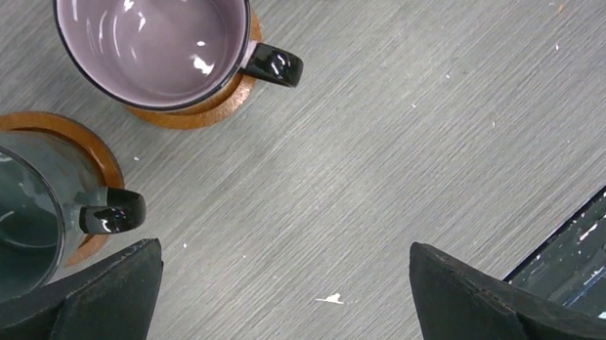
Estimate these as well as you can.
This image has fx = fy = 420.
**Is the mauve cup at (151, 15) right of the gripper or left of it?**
left

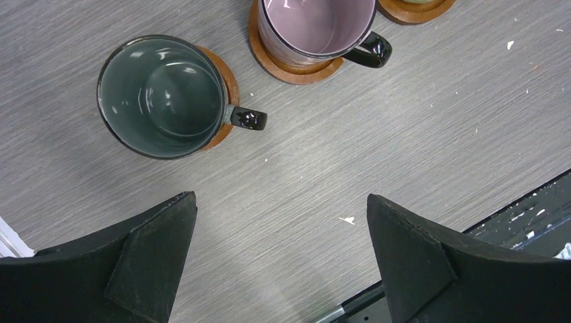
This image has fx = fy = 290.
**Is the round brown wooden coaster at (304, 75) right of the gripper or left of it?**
right

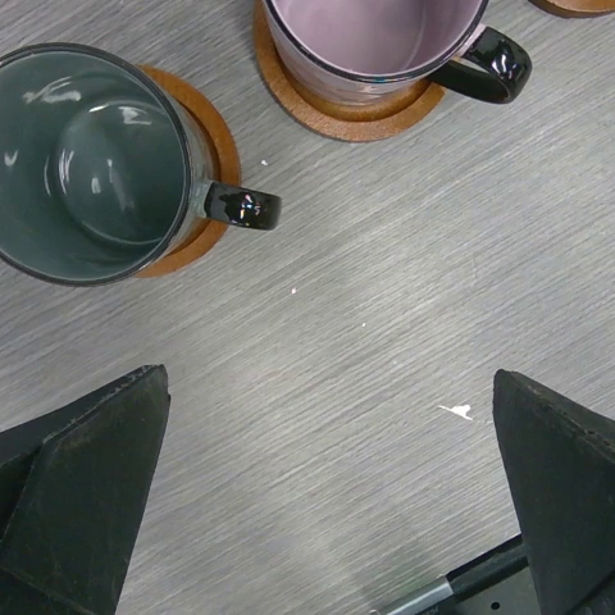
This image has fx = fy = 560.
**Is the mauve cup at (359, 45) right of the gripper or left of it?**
right

